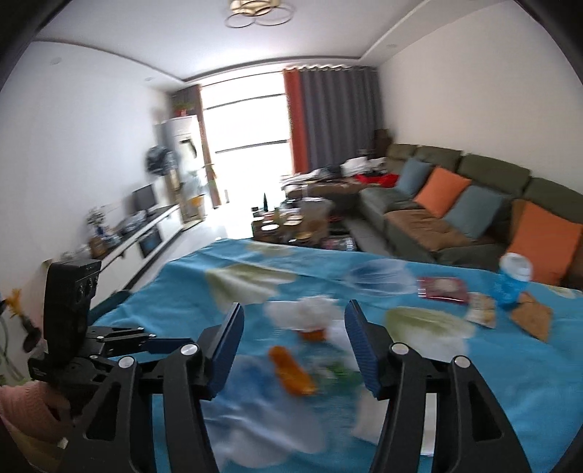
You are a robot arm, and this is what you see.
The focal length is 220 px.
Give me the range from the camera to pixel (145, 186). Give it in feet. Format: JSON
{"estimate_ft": 6.5}
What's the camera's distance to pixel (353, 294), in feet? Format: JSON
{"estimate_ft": 0.9}
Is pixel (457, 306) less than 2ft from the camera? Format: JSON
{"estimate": true}
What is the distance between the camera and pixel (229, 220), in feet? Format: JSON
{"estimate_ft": 8.4}
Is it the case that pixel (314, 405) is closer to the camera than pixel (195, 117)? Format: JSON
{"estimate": true}
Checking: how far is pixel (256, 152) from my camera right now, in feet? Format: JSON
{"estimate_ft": 10.5}
